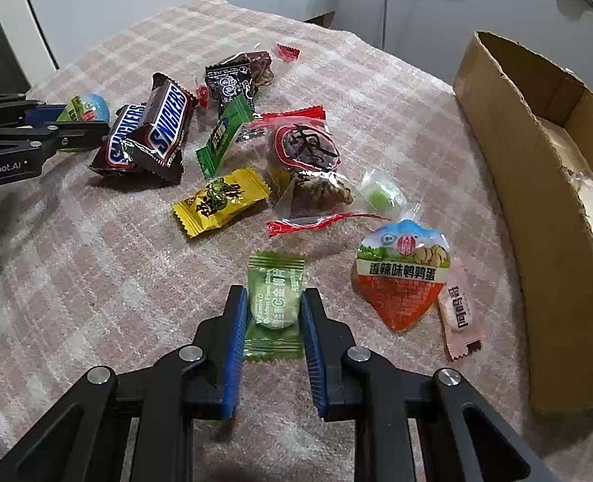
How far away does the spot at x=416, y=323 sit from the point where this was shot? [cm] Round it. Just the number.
13
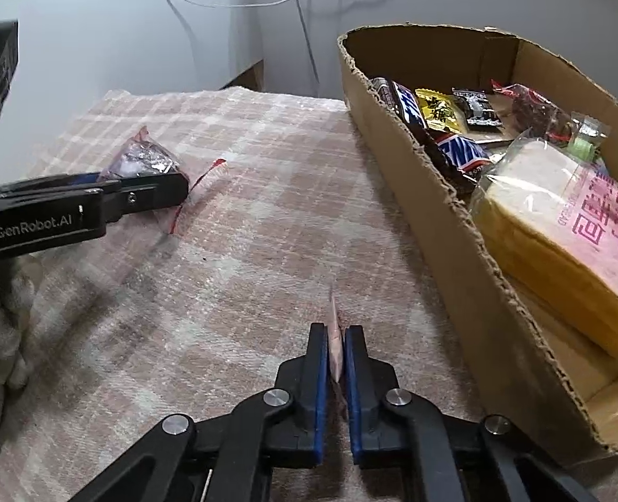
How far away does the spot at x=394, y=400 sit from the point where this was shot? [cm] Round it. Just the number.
7
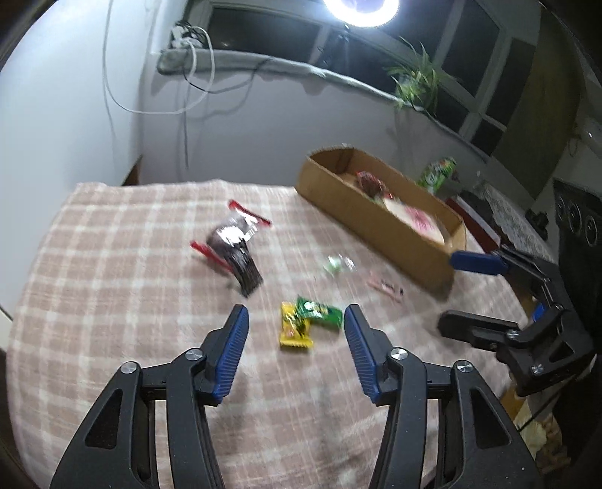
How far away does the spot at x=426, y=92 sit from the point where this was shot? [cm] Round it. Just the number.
57
